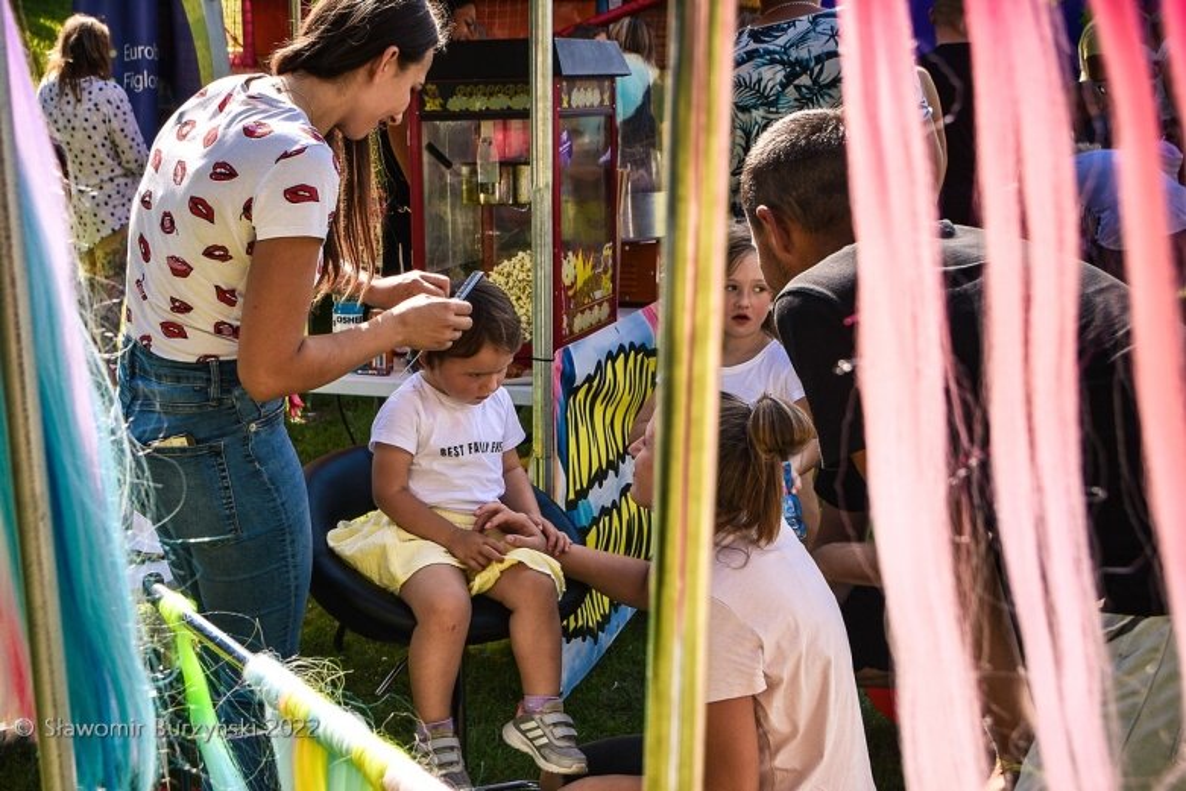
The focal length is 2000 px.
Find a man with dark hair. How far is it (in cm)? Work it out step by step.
Position in the image: (832, 392)
Opposite edges: (755, 146), (1179, 724)
Apparent size = √((1179 - 755)² + (724 - 146)²) = 717 px
Actual size ≈ 99.5 cm
Distance from the camera = focal length · actual size / apparent size = 2000 · 99.5 / 717 = 277.5 cm
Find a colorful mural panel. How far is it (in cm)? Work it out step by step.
Position in the image: (602, 463)
Opposite edges: (568, 691), (614, 324)
Apparent size = √((614 - 568)² + (691 - 324)²) = 370 px
Actual size ≈ 86.0 cm
Distance from the camera = focal length · actual size / apparent size = 2000 · 86.0 / 370 = 464.9 cm
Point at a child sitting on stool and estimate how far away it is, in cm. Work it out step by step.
Position in the image: (460, 536)
Opposite edges: (465, 787), (469, 295)
Apparent size = √((469 - 465)² + (787 - 295)²) = 492 px
Actual size ≈ 96.4 cm
Distance from the camera = focal length · actual size / apparent size = 2000 · 96.4 / 492 = 391.9 cm
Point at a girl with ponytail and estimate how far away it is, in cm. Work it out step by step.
Position in the image: (749, 624)
Opposite edges: (722, 393), (773, 785)
Apparent size = √((773 - 722)² + (785 - 393)²) = 395 px
Actual size ≈ 62.4 cm
Distance from the camera = focal length · actual size / apparent size = 2000 · 62.4 / 395 = 315.9 cm
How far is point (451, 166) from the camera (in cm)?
509.8
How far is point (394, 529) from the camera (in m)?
3.927
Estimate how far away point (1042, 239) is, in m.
2.249
